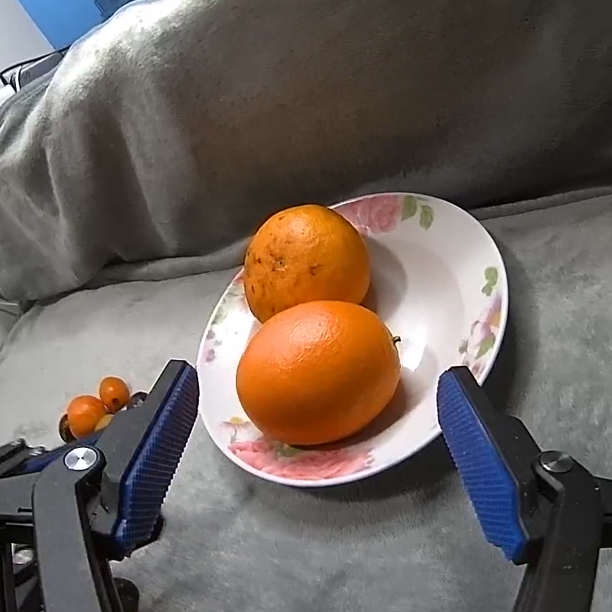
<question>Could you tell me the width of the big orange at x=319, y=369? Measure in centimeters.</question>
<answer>7.2 cm</answer>
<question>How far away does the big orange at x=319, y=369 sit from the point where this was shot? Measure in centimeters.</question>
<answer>17.3 cm</answer>
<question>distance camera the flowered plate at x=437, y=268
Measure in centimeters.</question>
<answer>23.6 cm</answer>
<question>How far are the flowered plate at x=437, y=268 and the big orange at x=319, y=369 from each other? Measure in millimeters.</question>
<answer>98 mm</answer>
